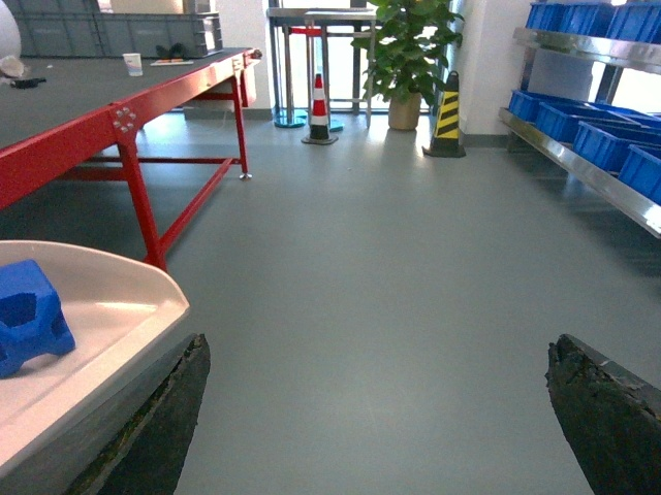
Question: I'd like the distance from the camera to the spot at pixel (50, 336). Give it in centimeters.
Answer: The camera is 25.2cm from the spot at pixel (50, 336).

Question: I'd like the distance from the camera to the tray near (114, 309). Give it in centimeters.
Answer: The camera is 30.3cm from the tray near (114, 309).

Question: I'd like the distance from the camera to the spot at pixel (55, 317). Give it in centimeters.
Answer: The camera is 25.5cm from the spot at pixel (55, 317).

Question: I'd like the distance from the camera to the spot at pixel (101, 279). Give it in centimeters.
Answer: The camera is 30.9cm from the spot at pixel (101, 279).

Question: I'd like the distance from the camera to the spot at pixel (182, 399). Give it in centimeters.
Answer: The camera is 8.4cm from the spot at pixel (182, 399).

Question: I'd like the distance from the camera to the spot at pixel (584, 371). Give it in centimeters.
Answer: The camera is 8.4cm from the spot at pixel (584, 371).

